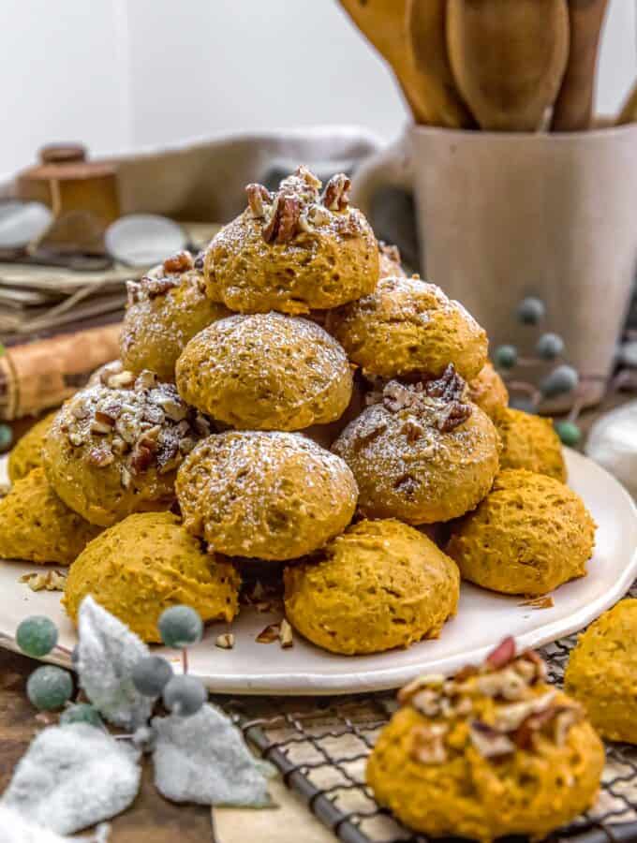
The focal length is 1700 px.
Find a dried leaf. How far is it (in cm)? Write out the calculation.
Location: (111, 666)
Edge pixels: (88, 597), (131, 729)
Apparent size = sqrt((131 - 88)^2 + (729 - 597)^2) = 139 px
Physical size ≈ 4.2 cm
Distance from the camera = focal length * physical size / apparent size = 1700 * 4.2 / 139 = 51.4 cm
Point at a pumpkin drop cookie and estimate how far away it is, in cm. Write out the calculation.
Location: (265, 495)
Edge pixels: (177, 487), (355, 502)
Apparent size = sqrt((355 - 177)^2 + (502 - 487)^2) = 179 px
Physical size ≈ 5.7 cm
Distance from the camera = focal length * physical size / apparent size = 1700 * 5.7 / 179 = 54.1 cm
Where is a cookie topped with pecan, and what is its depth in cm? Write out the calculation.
Location: (294, 249)
Edge pixels: (206, 275), (369, 227)
Apparent size = sqrt((369 - 206)^2 + (275 - 227)^2) = 170 px
Physical size ≈ 5.7 cm
Distance from the camera = focal length * physical size / apparent size = 1700 * 5.7 / 170 = 57.0 cm
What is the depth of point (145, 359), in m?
0.603
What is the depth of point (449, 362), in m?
0.585
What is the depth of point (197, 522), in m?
0.549
